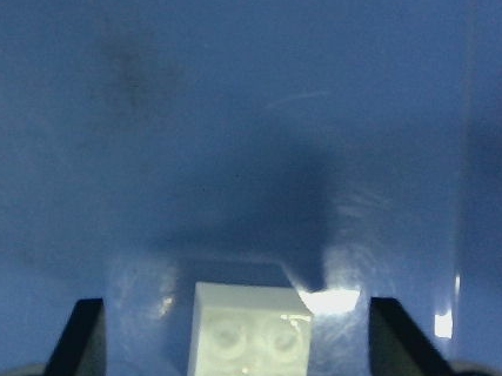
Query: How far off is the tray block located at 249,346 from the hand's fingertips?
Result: 1.0 cm
